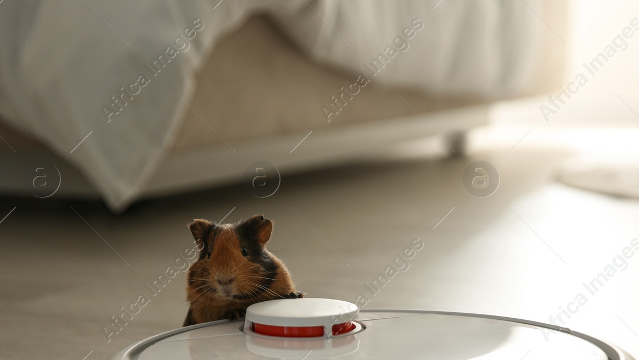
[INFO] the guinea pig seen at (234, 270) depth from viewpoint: 102 cm
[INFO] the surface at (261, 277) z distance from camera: 104 cm
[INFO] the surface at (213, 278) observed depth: 103 cm
